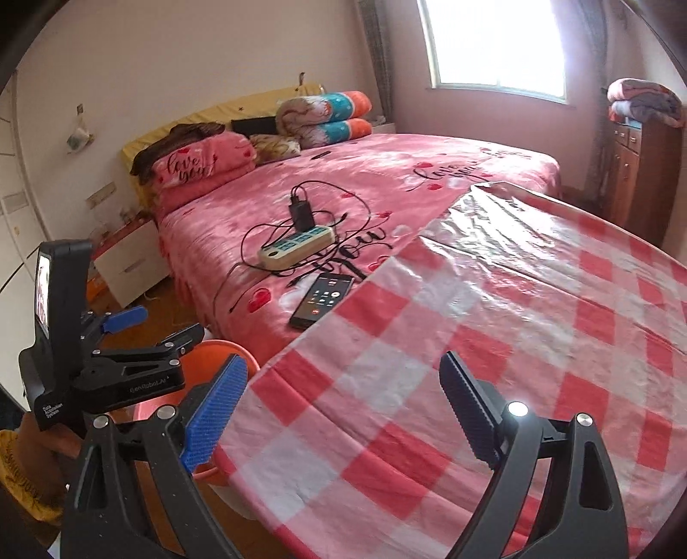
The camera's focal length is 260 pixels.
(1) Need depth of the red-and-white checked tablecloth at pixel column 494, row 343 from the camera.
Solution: 20.4 centimeters
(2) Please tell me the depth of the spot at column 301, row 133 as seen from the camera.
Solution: 171.4 centimeters
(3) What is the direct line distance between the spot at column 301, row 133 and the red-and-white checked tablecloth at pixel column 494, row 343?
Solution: 196.7 centimeters
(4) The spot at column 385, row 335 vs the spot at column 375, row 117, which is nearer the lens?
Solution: the spot at column 385, row 335
